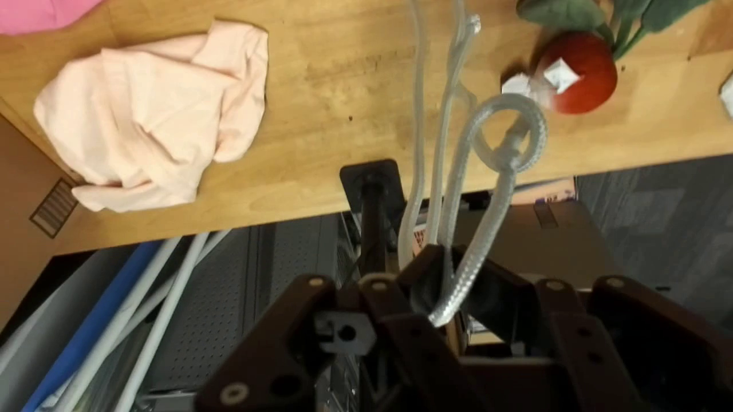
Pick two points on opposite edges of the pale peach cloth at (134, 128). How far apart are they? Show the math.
True size ~ 24.6 cm
Edges: (55, 149), (265, 95)
Size in pixels = sqrt((265 - 55)**2 + (149 - 95)**2) = 217 px
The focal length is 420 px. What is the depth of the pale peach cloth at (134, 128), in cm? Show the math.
Distance from the camera = focal length * true size / size in pixels = 420 * 24.6 / 217 = 47.6 cm
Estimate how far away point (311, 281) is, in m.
0.12
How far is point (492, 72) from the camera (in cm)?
45.7
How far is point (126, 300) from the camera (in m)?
0.96
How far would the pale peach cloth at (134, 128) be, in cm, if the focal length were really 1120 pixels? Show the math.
Distance from the camera = focal length * true size / size in pixels = 1120 * 24.6 / 217 = 127.0 cm
